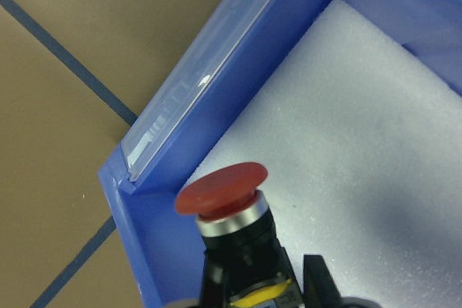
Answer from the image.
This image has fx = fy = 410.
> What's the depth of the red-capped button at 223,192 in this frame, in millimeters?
148 millimeters.
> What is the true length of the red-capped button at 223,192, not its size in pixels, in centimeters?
3.6 centimeters.
